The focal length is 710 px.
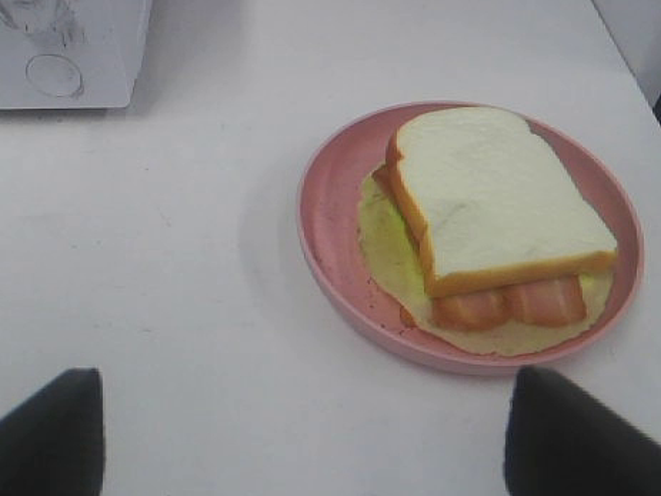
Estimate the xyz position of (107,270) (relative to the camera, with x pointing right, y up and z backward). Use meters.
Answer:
(-0.137, -0.014, -0.436)

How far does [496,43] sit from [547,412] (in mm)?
543

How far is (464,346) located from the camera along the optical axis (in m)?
0.403

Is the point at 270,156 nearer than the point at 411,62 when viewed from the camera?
Yes

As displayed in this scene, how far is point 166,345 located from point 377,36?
332 mm

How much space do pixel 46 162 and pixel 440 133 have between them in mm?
269

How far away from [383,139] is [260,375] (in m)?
0.189

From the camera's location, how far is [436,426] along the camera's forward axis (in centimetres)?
38.3

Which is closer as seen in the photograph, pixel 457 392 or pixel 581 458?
pixel 581 458

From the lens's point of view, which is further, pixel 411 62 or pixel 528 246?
pixel 411 62

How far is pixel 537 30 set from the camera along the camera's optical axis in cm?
61.7

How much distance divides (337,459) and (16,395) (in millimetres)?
175

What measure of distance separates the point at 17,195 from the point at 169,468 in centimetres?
22.2

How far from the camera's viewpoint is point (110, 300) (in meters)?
0.422

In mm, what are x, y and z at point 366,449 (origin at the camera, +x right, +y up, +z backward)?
(18, -104, -372)

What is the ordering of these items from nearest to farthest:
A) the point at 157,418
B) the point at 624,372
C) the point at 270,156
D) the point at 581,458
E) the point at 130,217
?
the point at 581,458 → the point at 157,418 → the point at 624,372 → the point at 130,217 → the point at 270,156

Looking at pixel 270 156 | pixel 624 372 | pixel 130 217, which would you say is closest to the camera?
pixel 624 372

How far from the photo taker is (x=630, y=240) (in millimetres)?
431

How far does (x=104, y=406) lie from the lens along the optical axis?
380 mm

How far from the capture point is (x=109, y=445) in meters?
0.367

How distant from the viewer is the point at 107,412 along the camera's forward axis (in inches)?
14.90

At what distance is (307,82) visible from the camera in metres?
0.559

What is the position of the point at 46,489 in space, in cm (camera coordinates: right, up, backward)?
(-3.7, -3.2, -9.4)
